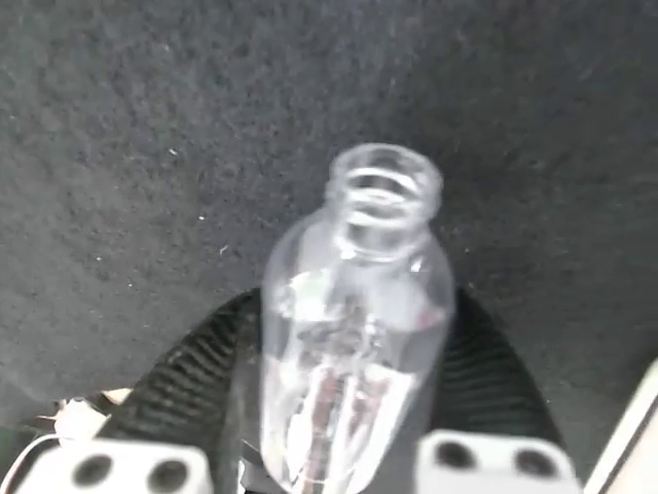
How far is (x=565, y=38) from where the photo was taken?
0.252ft

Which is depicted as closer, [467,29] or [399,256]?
[467,29]

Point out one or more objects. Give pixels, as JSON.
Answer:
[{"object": "uncapped bottle", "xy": [382, 201]}]

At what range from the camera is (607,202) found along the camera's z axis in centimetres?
9.4

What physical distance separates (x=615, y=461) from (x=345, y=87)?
146 mm

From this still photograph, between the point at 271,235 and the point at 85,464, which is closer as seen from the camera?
the point at 85,464

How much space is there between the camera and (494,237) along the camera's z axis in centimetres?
10.7

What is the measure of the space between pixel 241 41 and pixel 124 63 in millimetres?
29

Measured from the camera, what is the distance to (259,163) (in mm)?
110

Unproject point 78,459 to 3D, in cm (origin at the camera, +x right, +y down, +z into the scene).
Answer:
(-4.0, 3.5, 7.7)

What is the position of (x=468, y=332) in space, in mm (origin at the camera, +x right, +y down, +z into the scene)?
(34, 21, 109)

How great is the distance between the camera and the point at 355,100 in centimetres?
9.4

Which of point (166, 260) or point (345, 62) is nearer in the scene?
point (345, 62)

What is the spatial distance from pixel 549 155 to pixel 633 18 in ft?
0.086

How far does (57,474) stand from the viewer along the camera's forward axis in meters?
0.074

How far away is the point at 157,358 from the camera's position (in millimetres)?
189

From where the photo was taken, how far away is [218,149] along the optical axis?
11.0cm
